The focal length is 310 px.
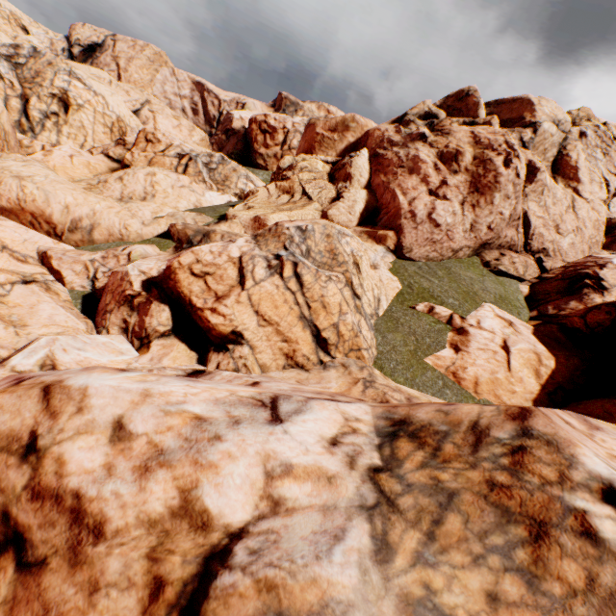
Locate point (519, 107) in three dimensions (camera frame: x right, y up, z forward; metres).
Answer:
(11.22, 10.66, 16.36)

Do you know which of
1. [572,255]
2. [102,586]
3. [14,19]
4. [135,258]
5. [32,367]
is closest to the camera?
[102,586]

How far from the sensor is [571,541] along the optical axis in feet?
7.77

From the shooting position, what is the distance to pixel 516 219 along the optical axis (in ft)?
43.9

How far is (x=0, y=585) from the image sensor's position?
252 cm

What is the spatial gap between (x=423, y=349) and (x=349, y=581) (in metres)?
7.93

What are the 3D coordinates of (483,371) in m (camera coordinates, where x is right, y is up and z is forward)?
(5.08, -1.82, 8.91)

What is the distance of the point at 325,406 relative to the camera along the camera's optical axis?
12.9 feet

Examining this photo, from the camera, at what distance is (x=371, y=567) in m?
2.41

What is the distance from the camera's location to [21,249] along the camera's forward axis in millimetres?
9602

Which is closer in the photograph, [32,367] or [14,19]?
[32,367]

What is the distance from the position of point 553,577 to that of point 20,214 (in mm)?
14407

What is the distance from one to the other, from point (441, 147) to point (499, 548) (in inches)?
600

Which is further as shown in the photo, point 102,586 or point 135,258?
point 135,258

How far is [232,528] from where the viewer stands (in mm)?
2600

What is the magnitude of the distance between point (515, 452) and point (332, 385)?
455cm

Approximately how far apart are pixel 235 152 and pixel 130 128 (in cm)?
3319

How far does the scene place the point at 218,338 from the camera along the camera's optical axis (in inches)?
302

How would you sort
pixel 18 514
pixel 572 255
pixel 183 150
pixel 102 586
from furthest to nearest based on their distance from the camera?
pixel 183 150, pixel 572 255, pixel 18 514, pixel 102 586

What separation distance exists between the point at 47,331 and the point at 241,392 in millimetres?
6390

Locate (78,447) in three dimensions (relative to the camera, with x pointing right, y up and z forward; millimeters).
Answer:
(-2083, -1262, 2795)

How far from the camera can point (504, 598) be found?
2.17 metres

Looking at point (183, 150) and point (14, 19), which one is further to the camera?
point (14, 19)
